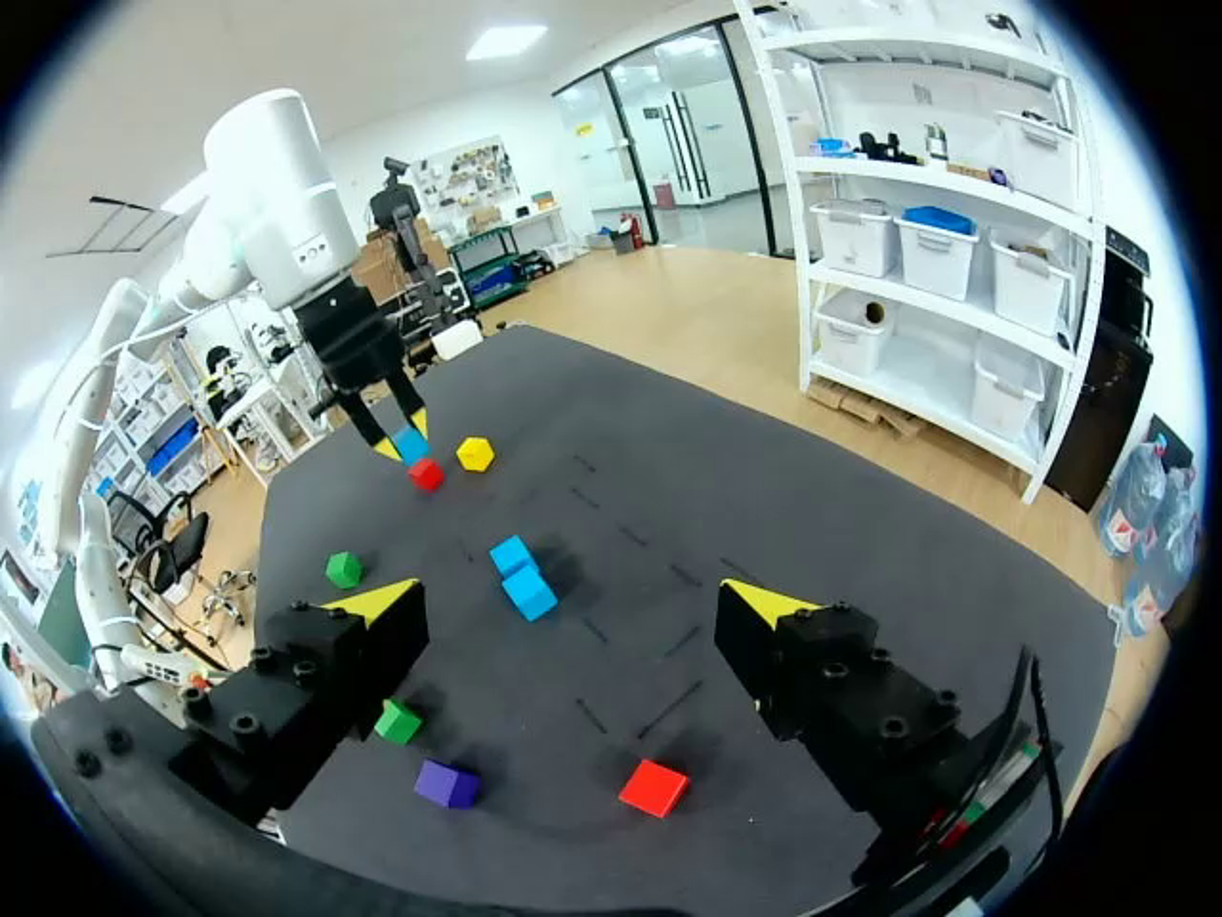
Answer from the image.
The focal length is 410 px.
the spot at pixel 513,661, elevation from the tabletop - 0 cm
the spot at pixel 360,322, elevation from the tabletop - 24 cm
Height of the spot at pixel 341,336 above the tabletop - 24 cm
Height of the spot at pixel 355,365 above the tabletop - 22 cm
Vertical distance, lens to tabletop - 29 cm
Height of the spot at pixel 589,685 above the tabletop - 0 cm
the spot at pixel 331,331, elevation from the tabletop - 25 cm
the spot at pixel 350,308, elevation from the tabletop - 26 cm
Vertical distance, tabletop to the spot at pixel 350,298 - 27 cm
